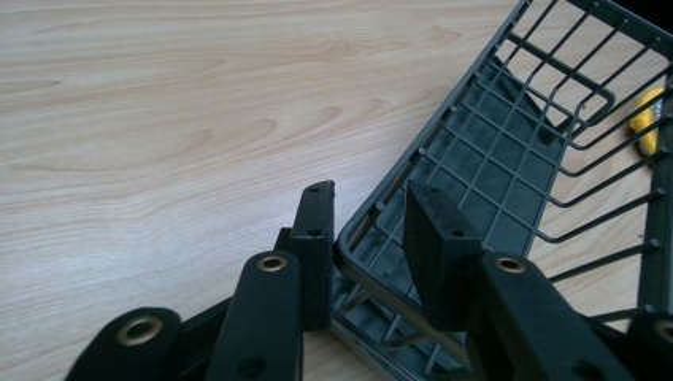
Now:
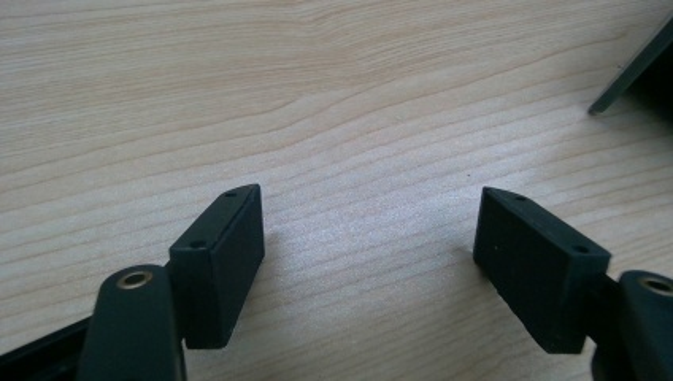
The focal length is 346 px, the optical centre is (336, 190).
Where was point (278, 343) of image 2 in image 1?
out of view
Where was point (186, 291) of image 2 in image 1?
on the gripper
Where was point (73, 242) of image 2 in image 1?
out of view
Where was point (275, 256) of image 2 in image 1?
out of view
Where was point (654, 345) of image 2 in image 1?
on the gripper
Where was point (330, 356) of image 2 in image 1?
out of view
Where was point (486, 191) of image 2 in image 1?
on the gripper
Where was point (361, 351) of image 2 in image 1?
out of view
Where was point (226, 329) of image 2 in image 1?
on the gripper
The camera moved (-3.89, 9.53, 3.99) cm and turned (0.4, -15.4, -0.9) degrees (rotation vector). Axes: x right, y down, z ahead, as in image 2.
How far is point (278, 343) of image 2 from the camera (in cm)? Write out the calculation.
Match in image 1: out of view, so can't triangulate
Depth by eye ≈ 9.8 cm
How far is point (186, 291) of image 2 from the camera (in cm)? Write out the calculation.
Match in image 1: it moves with the camera, so can't triangulate
Depth by eye ≈ 6.7 cm
